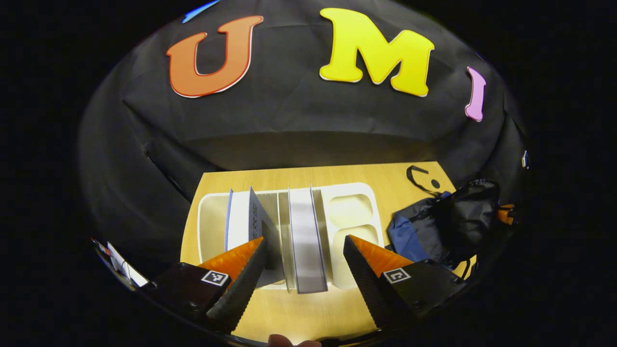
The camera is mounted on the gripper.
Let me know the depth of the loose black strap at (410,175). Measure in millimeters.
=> 515 millimeters
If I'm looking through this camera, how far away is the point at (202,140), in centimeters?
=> 46.2 centimeters
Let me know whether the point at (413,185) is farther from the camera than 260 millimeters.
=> yes
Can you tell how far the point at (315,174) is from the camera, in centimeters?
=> 51.1 centimeters
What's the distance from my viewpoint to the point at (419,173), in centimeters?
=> 53.1 centimeters
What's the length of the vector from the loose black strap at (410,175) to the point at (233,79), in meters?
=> 0.722 meters
